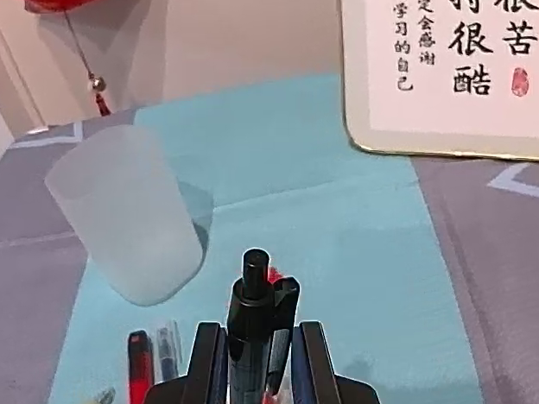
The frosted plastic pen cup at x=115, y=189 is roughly 3 inches across.
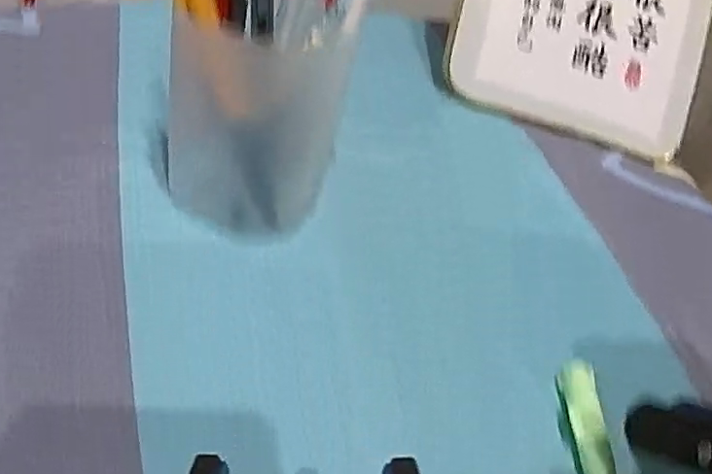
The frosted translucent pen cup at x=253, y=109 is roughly 3 inches across.
